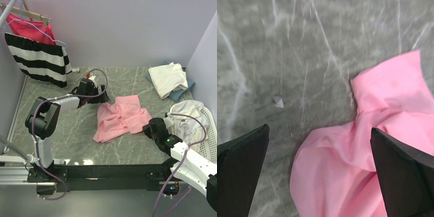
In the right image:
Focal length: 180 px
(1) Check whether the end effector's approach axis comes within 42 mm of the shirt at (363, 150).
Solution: Nope
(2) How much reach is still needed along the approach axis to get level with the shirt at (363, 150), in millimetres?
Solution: Around 17 mm forward.
